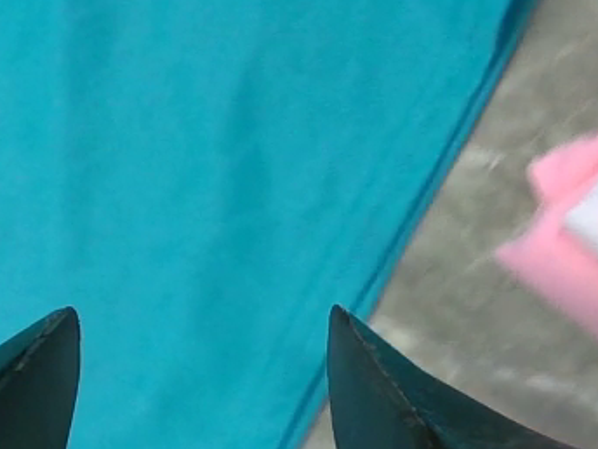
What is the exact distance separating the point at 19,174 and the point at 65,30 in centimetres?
5.9

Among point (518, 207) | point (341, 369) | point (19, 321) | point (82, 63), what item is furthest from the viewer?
point (19, 321)

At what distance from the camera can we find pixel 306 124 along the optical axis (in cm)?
23.6

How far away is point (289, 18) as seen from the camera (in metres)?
0.233

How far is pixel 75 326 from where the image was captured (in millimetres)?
138

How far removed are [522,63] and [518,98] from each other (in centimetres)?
1.1

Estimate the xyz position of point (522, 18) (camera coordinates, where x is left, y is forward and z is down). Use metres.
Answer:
(-0.068, 0.220, -0.063)

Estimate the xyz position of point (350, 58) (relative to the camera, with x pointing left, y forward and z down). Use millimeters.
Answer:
(-16, 230, -55)

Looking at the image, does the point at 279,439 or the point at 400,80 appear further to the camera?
the point at 279,439

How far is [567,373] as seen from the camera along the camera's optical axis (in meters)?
0.231

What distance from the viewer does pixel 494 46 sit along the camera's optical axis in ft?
0.729

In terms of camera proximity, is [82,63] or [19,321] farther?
[19,321]

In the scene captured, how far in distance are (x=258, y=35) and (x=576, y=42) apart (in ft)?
0.328

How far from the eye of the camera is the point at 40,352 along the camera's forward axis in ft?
0.368

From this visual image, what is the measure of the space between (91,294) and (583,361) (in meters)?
0.176

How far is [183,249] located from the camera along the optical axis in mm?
251

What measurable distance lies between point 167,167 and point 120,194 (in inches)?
0.86

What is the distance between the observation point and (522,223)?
228mm

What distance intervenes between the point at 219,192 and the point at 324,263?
1.77 inches

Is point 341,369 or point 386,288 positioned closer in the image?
point 341,369

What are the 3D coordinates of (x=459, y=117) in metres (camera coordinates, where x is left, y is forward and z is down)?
(-0.051, 0.227, -0.034)

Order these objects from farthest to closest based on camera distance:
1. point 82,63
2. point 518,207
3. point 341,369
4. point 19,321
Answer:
1. point 19,321
2. point 82,63
3. point 518,207
4. point 341,369

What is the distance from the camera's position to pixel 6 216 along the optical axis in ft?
0.868
